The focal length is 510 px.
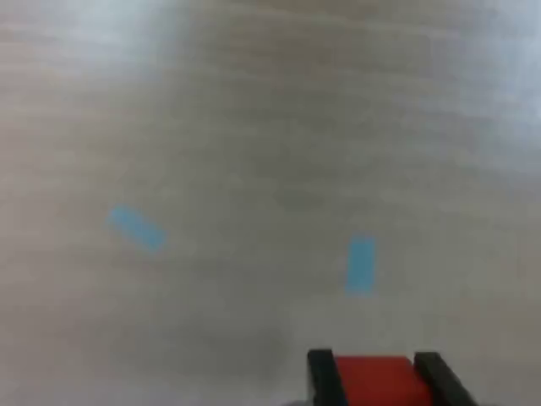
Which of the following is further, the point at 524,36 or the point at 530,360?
the point at 530,360

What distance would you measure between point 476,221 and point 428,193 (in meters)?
0.02

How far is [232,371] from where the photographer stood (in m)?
0.22

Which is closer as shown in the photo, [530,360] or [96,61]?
[96,61]

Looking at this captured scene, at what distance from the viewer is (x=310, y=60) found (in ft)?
0.64

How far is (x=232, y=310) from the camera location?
0.22m

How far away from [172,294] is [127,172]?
53mm

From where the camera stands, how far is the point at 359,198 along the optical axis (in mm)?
206

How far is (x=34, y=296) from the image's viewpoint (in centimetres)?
21.3

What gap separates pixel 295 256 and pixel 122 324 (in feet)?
0.25

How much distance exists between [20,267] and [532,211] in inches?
8.13

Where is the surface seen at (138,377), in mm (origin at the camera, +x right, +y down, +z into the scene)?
(-56, 74, 222)

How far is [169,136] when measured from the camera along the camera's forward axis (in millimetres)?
199

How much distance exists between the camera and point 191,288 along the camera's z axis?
0.21 metres

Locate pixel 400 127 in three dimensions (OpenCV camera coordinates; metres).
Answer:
(0.050, -0.030, 0.200)

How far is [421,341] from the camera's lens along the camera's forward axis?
220 mm

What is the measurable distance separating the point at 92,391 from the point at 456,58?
0.656 ft

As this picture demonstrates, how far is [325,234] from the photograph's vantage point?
20.9cm

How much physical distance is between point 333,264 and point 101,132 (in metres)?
0.10

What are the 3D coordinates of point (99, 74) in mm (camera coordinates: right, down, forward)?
(-63, -48, 194)

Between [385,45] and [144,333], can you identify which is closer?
[385,45]
